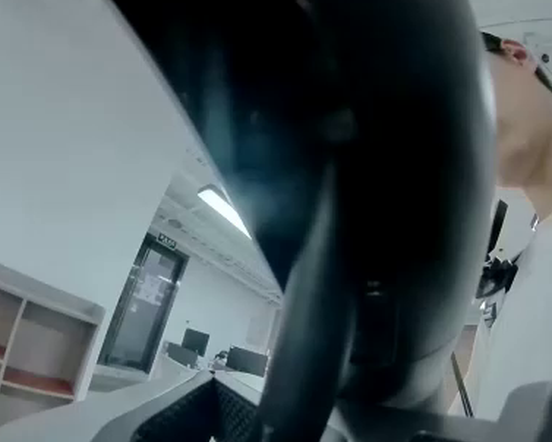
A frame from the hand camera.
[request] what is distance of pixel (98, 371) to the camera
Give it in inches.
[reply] Maybe 79.8 inches.
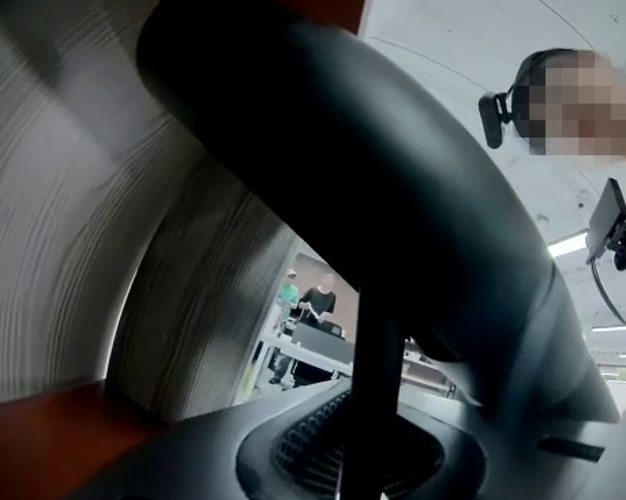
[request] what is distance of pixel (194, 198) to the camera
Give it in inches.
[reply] Maybe 7.7 inches.
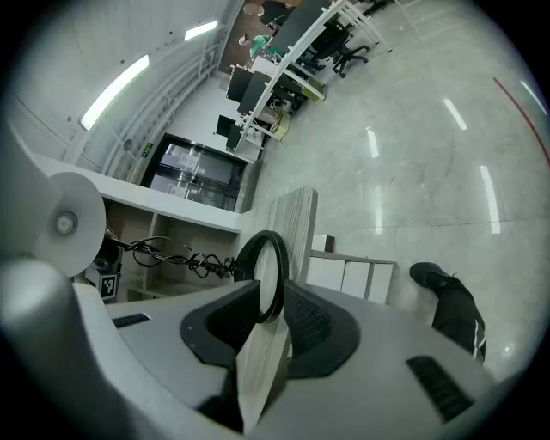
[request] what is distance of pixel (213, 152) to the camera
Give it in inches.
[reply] Maybe 112.5 inches.
